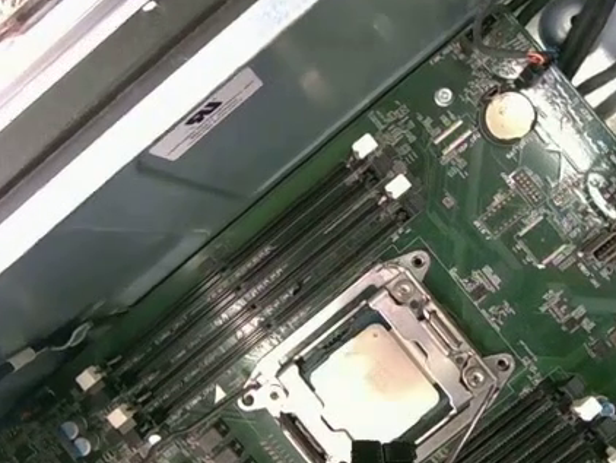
> Report the depth value at pixel [25, 9].
A. 0.284 m B. 0.506 m
A.
> Camera-to-pixel [193, 282] range?
A. 0.120 m B. 0.252 m
B.
> Taking pixel [32, 209] as the closer one, how much farther is pixel [548, 174]?
A. 0.132 m B. 0.084 m C. 0.207 m D. 0.053 m
A.
